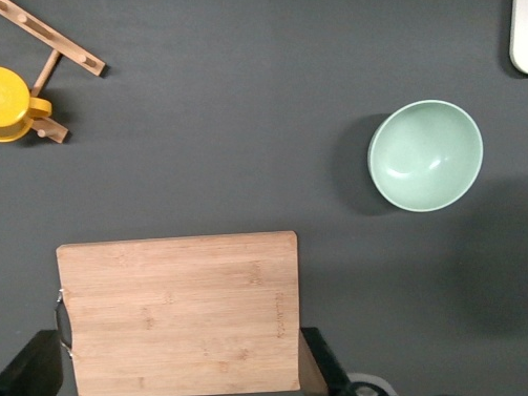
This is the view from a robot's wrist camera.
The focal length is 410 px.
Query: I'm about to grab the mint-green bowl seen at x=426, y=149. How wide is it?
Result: About 13.5 cm.
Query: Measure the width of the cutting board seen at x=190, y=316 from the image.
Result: About 32.4 cm.
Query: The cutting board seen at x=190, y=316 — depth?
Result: About 57.4 cm.
